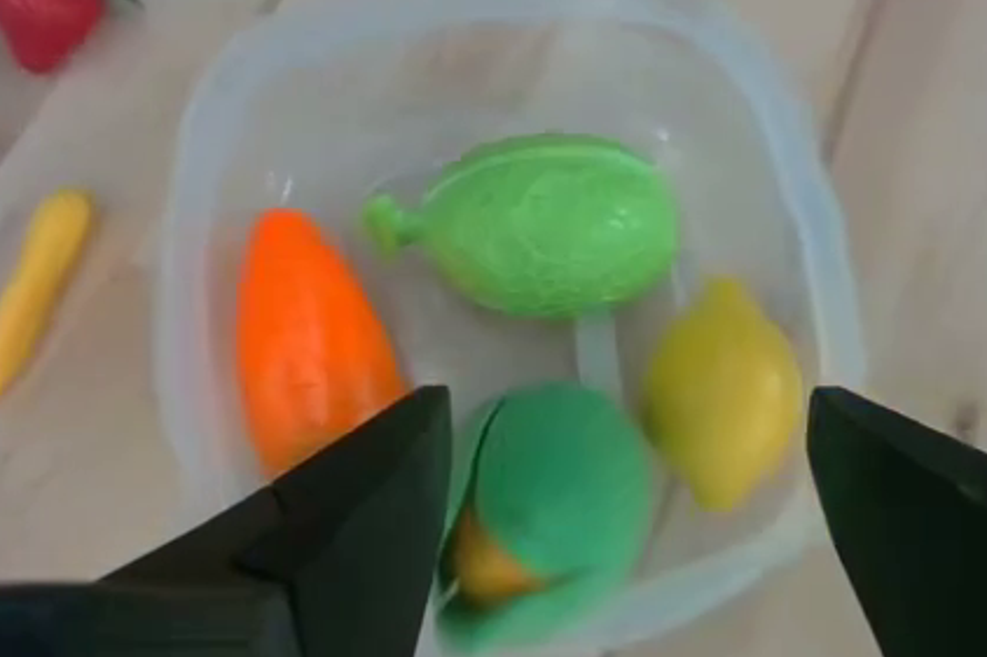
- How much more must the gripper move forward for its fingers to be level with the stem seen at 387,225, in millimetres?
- around 93 mm
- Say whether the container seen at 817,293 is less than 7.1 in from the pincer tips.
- yes
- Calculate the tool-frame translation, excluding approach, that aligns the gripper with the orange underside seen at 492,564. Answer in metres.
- left 0.029 m, then down 0.053 m
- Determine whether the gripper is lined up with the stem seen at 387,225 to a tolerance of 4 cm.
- no
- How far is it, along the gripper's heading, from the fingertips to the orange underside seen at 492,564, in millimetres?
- around 31 mm
